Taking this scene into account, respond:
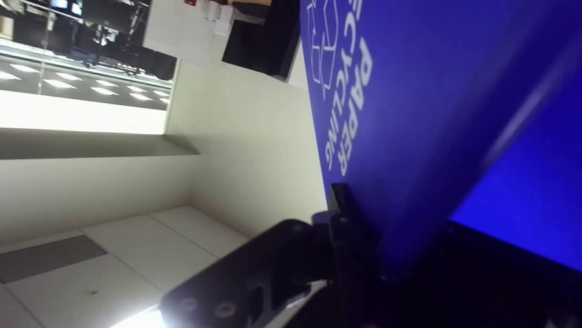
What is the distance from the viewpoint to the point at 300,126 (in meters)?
2.677

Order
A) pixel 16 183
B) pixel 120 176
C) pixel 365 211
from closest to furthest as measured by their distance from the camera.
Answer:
pixel 365 211
pixel 16 183
pixel 120 176

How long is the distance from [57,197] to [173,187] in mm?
923

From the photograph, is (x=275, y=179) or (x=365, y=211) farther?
(x=275, y=179)

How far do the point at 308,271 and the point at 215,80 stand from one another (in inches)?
120.88

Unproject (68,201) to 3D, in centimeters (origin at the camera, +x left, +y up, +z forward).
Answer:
(178.4, -28.7, 267.8)

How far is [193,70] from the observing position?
3.114 meters

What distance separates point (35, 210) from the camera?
2542mm

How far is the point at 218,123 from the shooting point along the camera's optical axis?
3.050m

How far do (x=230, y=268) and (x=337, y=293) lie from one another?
0.103 ft

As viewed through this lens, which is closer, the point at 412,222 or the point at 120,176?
the point at 412,222

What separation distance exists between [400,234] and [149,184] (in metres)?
3.255

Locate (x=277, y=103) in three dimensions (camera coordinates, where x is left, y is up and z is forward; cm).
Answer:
(11.7, 51.1, 274.4)

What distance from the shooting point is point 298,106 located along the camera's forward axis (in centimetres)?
266.3

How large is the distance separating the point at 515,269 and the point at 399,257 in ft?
0.115

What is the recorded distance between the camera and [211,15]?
275.6 cm

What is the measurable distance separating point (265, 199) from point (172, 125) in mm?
1253

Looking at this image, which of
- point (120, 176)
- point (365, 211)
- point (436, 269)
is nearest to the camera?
point (436, 269)

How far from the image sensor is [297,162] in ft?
8.971

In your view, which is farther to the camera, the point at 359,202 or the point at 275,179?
the point at 275,179

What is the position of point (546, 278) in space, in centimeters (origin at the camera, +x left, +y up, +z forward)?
(-7.3, -3.2, 9.6)

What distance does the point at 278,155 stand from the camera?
2.806m

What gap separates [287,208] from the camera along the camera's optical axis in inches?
111.99
